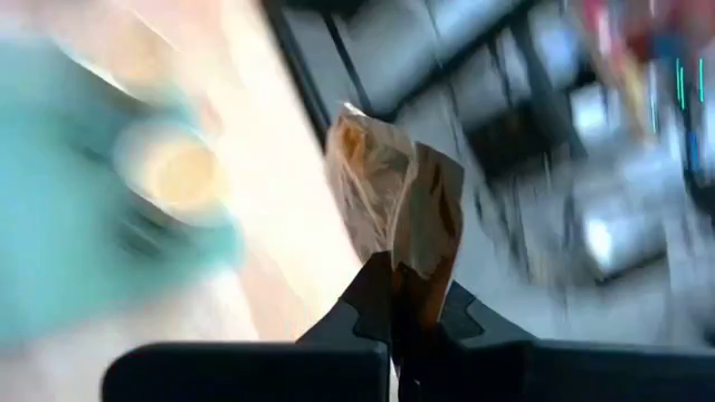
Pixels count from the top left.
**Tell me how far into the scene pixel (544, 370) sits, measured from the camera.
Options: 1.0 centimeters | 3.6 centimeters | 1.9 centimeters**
3.6 centimeters

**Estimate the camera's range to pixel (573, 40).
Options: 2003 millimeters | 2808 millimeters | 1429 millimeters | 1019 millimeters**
2003 millimeters

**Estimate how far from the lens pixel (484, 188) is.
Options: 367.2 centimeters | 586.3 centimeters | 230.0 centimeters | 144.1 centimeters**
230.0 centimeters

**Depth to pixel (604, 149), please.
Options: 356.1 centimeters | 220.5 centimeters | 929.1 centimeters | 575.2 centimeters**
220.5 centimeters

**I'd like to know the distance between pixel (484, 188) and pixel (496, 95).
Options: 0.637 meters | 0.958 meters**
0.637 meters

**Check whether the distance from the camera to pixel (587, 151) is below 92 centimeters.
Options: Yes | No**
No

